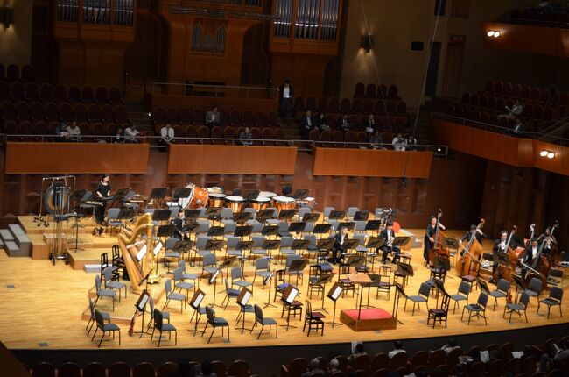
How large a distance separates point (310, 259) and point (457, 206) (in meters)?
5.82

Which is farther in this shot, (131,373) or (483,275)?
(483,275)

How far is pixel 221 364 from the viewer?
9.40m

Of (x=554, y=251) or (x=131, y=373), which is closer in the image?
(x=131, y=373)

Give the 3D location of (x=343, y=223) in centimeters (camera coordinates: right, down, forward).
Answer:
(115, 67, 1612)

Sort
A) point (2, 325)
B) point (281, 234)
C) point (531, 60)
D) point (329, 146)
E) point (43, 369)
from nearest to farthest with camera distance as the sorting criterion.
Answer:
point (43, 369)
point (2, 325)
point (281, 234)
point (329, 146)
point (531, 60)

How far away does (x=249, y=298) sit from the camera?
12375 millimetres

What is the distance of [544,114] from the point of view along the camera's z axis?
18531 millimetres

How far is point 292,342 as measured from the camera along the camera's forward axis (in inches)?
472

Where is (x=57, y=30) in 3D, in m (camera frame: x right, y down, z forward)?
(-4.95, -3.44, 18.09)

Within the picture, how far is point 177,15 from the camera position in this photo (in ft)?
62.2

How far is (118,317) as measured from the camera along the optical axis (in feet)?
39.5

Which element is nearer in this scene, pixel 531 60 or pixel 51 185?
pixel 51 185

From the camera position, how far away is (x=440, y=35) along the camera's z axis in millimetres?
22438

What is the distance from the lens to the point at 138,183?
57.8 ft

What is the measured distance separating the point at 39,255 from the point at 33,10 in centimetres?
655

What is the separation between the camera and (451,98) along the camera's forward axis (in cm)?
2248

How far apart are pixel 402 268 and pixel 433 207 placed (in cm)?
722

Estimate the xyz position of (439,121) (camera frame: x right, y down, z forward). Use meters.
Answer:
(3.85, -1.67, 20.70)

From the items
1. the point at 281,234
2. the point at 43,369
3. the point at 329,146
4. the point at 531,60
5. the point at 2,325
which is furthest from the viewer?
the point at 531,60

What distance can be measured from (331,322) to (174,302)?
8.32 feet

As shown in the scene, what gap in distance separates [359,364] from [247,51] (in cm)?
1265

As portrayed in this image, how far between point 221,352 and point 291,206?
825 cm
